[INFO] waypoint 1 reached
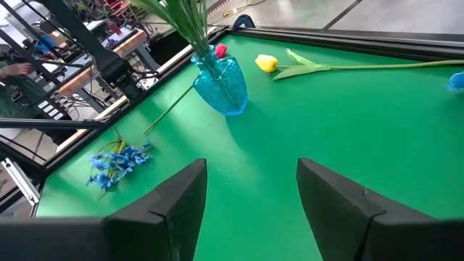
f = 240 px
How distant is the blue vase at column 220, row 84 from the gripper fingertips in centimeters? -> About 30 cm.
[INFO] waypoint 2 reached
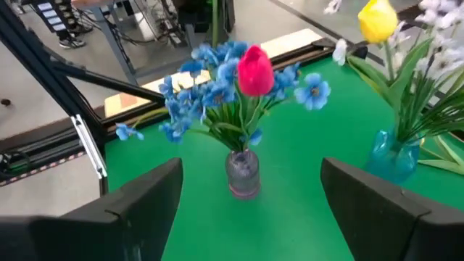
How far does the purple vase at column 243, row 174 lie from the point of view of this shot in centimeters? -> Roughly 41 cm.
